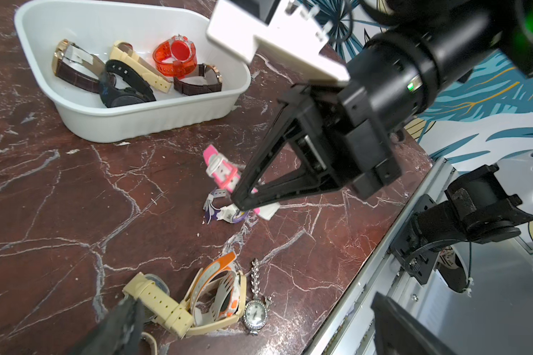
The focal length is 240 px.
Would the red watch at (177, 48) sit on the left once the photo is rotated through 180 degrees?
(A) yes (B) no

B

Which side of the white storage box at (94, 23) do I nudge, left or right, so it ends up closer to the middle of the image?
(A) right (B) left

B

